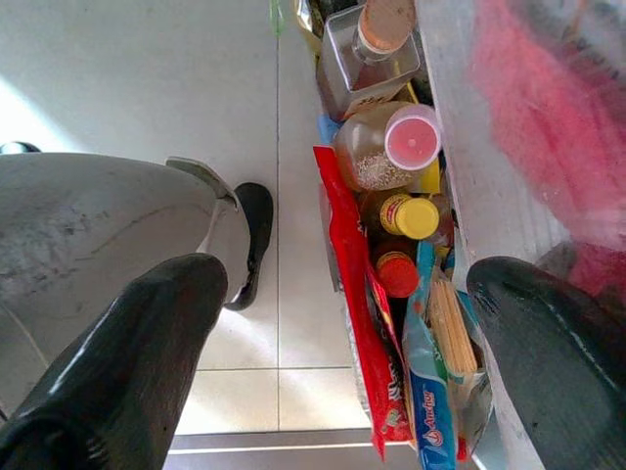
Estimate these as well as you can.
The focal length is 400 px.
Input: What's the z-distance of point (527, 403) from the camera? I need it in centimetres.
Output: Roughly 7.7 centimetres
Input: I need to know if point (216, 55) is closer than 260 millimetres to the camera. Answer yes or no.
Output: No
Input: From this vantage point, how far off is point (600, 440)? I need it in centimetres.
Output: Roughly 6.0 centimetres
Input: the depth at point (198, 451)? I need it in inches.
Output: Roughly 26.9 inches
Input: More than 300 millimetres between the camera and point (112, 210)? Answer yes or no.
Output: No
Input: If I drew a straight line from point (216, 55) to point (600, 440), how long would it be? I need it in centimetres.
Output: Roughly 63.6 centimetres
